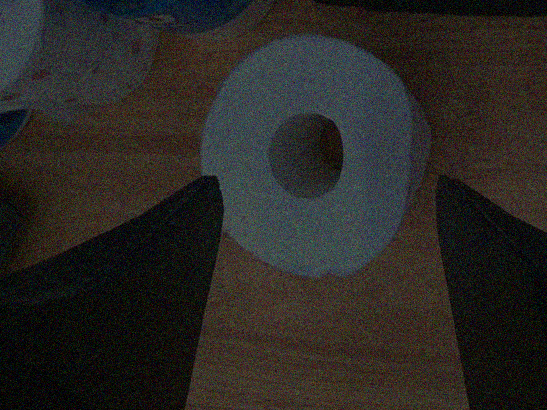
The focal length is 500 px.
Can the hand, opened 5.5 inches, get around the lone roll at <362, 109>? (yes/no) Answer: Yes
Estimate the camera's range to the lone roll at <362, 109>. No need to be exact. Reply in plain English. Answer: From where the picture was taken, the lone roll at <362, 109> is about 9 inches away.
